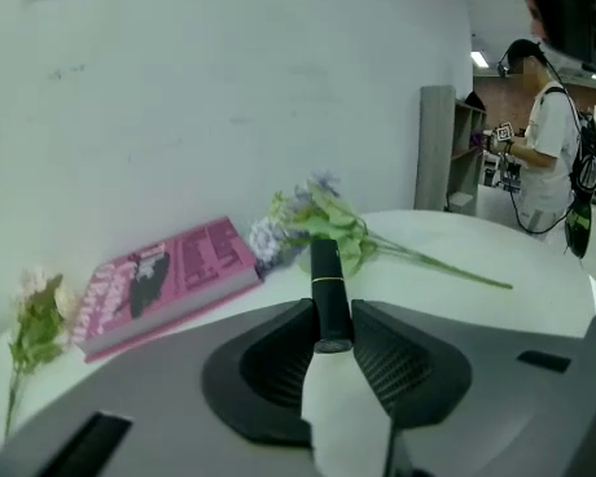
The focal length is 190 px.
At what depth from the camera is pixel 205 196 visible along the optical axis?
0.321 meters

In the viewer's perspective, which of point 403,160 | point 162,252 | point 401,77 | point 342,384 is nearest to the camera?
point 342,384

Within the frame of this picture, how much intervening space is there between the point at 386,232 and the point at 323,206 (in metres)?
0.122

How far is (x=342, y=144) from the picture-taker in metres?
0.429

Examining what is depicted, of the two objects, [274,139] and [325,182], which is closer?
[325,182]

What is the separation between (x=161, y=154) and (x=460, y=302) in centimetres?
43.5

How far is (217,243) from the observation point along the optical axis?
0.267 meters

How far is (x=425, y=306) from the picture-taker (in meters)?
0.167

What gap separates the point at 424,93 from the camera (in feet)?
1.628

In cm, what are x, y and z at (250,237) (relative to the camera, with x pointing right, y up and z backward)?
(-5.6, 0.0, -23.2)

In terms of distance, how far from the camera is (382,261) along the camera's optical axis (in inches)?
9.06

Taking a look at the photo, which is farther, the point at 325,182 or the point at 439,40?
the point at 439,40

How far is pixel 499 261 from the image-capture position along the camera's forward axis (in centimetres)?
17.8

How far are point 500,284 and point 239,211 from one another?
0.414 meters

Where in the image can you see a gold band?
[325,279]

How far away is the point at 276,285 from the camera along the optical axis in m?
0.230

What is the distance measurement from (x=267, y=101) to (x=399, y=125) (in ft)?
1.506

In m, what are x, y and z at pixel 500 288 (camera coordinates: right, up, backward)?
(0.222, -0.067, -0.151)
